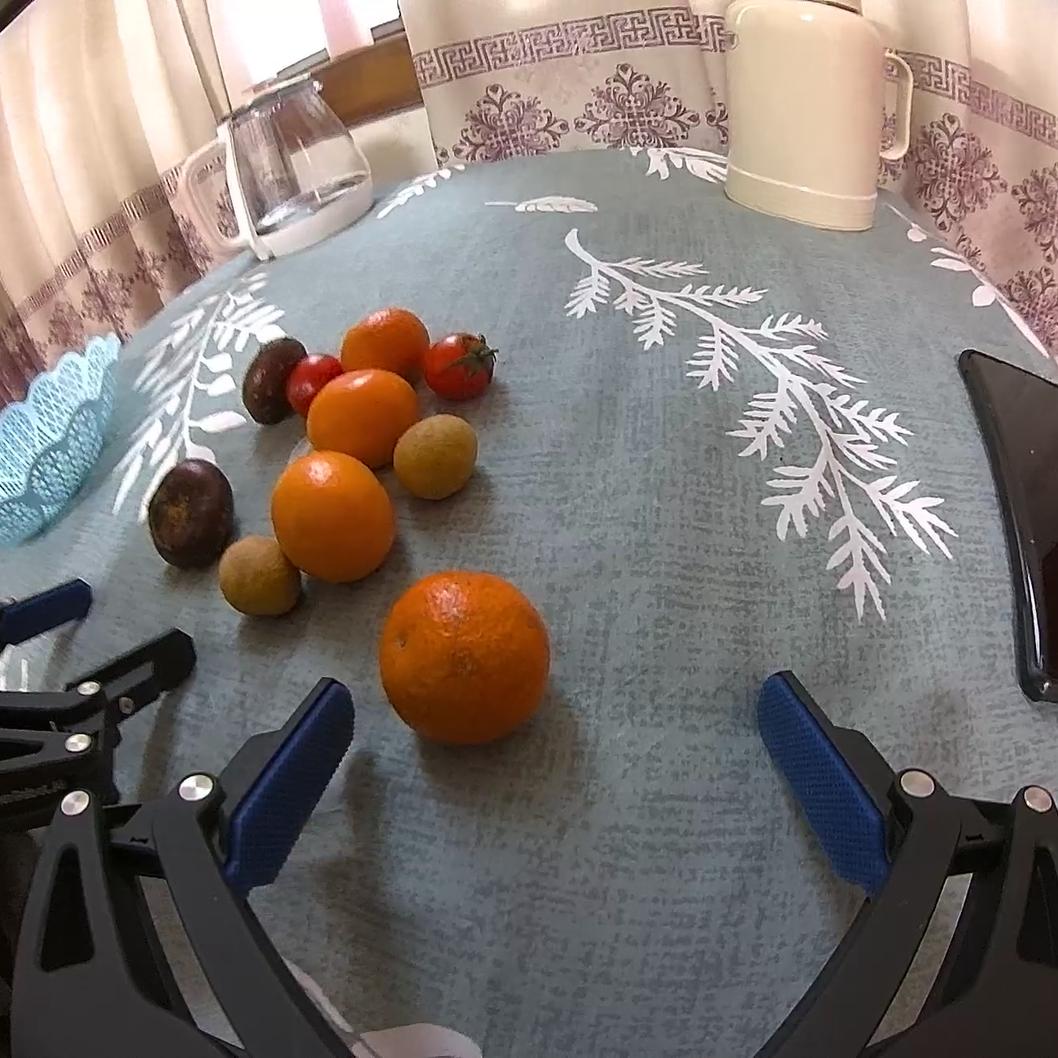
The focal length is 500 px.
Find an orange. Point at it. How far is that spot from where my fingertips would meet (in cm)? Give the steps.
Where the fingertips would meet: at (558, 673), depth ≈ 12.9 cm
Orange: at (465, 644), depth ≈ 9.4 cm
Forward = object depth − fingertip depth = 9.4 − 12.9 = -3.5 cm
Right of the fingertips ≈ -1.8 cm
Down from the fingertips ≈ -1.6 cm
Total distance = √(forward² + right² + down²) = √((-3.5)² + (-1.8)² + (-1.6)²) = 4.2 cm
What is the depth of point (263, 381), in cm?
18.9
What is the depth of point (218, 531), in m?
0.161
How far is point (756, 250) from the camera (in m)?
0.242
